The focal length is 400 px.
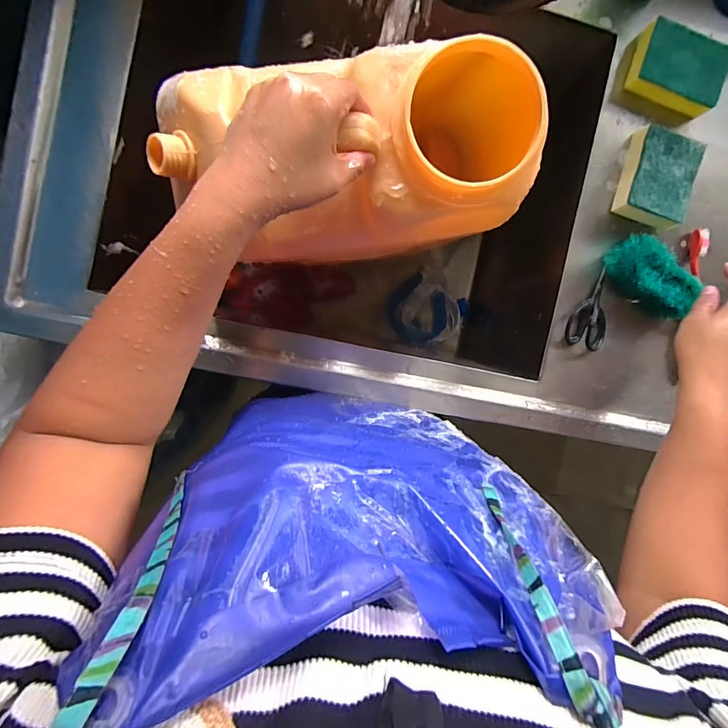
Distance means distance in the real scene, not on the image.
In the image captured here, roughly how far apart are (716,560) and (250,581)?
38.8 centimetres

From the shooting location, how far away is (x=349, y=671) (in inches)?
6.18

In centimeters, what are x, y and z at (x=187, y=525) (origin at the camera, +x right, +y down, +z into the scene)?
(-8.6, 7.8, 21.1)

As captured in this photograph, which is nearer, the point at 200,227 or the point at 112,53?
the point at 200,227

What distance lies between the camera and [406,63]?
0.30 meters

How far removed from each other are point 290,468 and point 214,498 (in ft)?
0.14

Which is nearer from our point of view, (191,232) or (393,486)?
(393,486)

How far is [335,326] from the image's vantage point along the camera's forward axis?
786mm

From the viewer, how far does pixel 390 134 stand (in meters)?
0.31

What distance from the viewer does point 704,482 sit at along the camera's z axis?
35.3 centimetres

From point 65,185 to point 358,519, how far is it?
48.1 cm

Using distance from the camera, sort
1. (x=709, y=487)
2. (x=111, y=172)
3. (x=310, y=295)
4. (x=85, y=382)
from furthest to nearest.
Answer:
1. (x=310, y=295)
2. (x=111, y=172)
3. (x=709, y=487)
4. (x=85, y=382)

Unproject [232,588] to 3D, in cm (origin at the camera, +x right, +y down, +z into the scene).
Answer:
(-5.2, 8.9, 17.4)

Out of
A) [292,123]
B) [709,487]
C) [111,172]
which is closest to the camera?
[292,123]

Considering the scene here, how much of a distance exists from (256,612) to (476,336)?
65.9cm

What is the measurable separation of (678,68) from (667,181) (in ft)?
0.41

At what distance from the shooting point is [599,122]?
441 mm

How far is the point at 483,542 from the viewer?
0.651 feet

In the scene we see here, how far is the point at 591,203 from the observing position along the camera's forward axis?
0.45 meters

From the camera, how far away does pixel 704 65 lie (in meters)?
0.40

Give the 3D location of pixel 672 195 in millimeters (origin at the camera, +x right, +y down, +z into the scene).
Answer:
(353, -193, 420)

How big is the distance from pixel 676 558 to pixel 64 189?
0.71 m

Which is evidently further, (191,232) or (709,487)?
(709,487)
